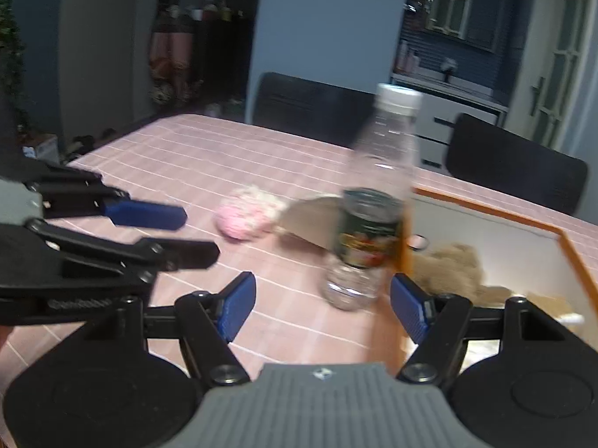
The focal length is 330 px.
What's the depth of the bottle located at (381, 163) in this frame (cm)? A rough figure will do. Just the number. 27
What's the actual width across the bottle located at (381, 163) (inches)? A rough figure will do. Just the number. 2
